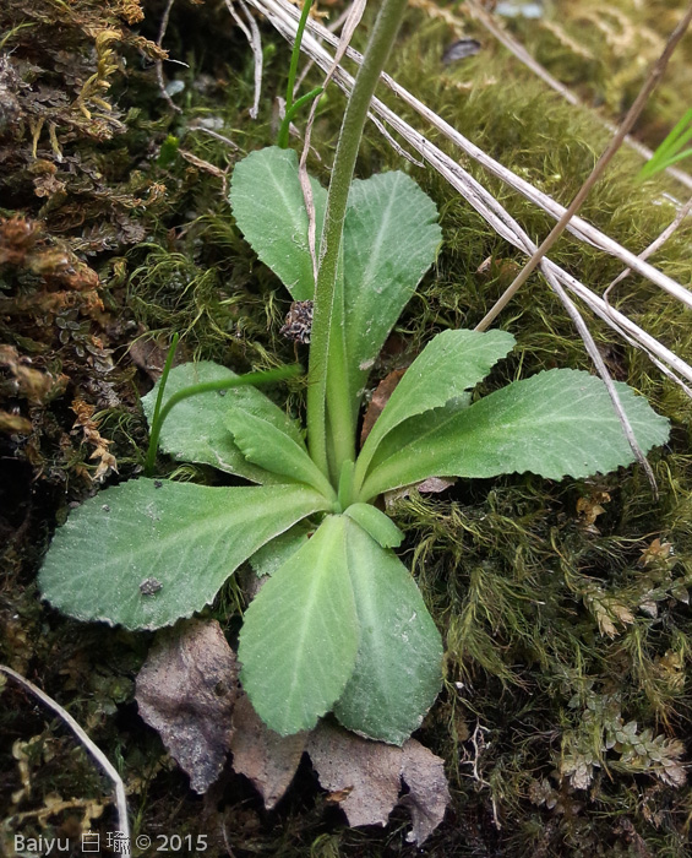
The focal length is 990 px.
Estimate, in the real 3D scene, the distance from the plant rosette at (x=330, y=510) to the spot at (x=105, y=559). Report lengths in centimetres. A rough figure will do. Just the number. 4
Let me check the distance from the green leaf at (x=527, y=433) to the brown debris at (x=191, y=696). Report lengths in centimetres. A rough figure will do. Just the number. 6
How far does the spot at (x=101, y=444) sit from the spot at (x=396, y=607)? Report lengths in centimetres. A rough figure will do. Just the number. 5
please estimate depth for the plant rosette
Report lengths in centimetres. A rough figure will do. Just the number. 16
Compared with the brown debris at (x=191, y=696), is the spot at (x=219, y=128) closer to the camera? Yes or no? no
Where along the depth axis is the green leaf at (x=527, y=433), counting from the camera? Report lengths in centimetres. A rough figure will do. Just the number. 15
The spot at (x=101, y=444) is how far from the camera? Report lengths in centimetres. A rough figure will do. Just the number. 16
